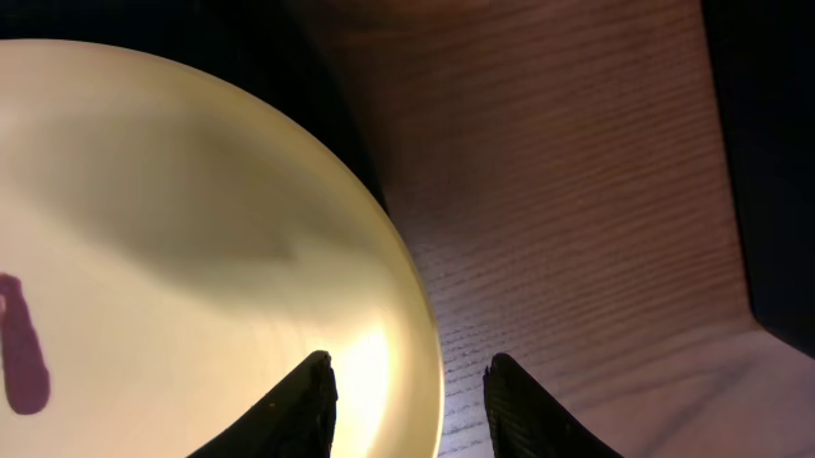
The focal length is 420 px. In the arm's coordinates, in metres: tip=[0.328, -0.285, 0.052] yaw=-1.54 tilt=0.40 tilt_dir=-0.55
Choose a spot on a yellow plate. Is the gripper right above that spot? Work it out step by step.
Yellow plate: at (205, 255)
Where the gripper would land: (387, 332)
Offset right in the image ≈ -0.052 m
Offset up in the image ≈ 0.022 m
Image right, in the arm's axes = (cos(yaw), sin(yaw)) = (cos(-1.54), sin(-1.54)) = (0.031, -1.000)
Image up, in the arm's axes = (-sin(yaw), cos(yaw)) = (1.000, 0.031)
Move = offset right × image right + offset up × image up = -0.052 × (0.031, -1.000) + 0.022 × (1.000, 0.031) = (0.020, 0.053) m
Goal = tip + move = (0.328, -0.285) + (0.020, 0.053) = (0.348, -0.232) m
Length of the move = √(0.020² + 0.053²) = 0.057 m
Lined up (within 0.02 m)? 0.057 ≥ 0.02, so no
